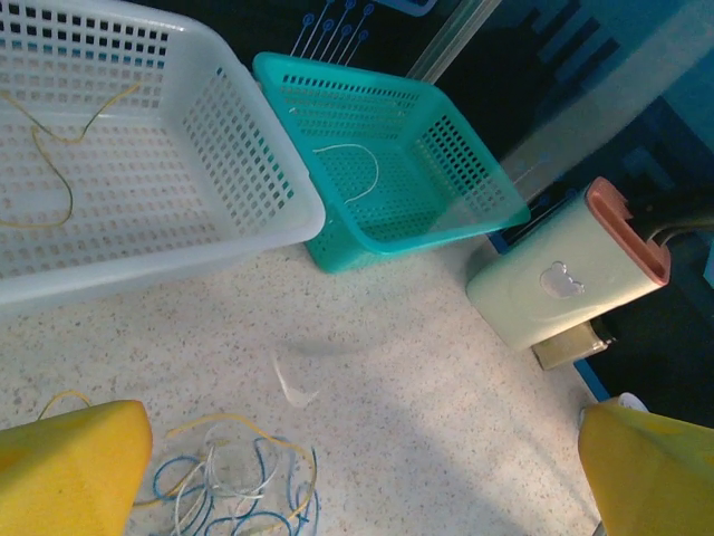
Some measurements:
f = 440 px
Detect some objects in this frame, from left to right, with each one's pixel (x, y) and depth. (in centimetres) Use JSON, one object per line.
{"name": "white plastic basket", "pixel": [192, 172], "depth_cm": 44.7}
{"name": "white string", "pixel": [212, 481], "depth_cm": 31.3}
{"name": "teal plastic basket", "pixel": [396, 170], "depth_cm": 67.2}

